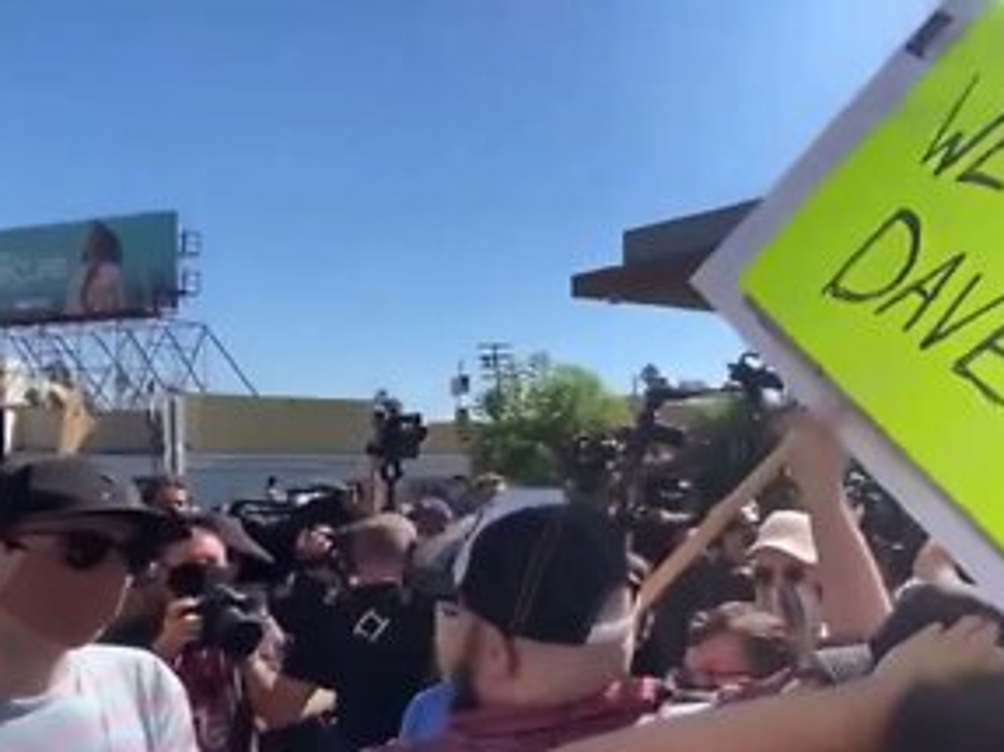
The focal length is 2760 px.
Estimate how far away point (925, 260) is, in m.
1.92
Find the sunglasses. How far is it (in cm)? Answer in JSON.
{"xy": [92, 550], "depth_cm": 279.3}
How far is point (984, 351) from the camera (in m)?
1.87
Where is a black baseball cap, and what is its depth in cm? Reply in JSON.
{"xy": [61, 501], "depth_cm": 276.0}
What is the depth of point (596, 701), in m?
2.18
